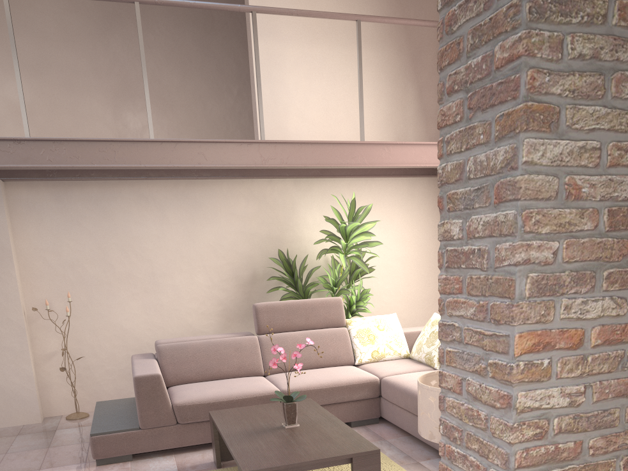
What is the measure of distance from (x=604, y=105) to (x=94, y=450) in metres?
3.49

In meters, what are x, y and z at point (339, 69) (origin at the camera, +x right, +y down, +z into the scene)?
(0.25, -1.53, 6.18)

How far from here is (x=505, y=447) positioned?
148 cm

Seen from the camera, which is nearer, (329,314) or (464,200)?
(464,200)

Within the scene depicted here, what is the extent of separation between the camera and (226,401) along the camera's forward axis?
12.9 ft

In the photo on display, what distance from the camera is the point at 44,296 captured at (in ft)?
16.9

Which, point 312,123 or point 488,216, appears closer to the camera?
point 488,216

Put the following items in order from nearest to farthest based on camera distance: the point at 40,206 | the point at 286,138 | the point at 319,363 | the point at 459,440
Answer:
the point at 459,440
the point at 319,363
the point at 40,206
the point at 286,138

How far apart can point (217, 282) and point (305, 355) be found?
4.42 feet

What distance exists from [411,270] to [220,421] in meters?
3.34

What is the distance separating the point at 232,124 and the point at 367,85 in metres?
2.00

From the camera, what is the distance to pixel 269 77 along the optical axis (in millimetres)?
5967

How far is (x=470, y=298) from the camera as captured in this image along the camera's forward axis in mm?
1663

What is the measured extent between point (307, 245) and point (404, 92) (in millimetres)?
1829

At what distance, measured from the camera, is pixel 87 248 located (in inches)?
208

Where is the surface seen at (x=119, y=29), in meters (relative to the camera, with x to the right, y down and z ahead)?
(-2.14, -2.18, 7.26)

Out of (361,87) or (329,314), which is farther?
(361,87)

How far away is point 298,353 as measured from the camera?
3199 mm

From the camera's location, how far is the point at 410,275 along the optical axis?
6.23m

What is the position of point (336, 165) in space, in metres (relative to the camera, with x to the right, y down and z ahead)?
(0.19, -0.57, 5.24)

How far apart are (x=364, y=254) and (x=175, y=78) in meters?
3.23

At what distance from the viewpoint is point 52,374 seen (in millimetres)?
5127

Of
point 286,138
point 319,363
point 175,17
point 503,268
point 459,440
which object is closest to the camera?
point 503,268
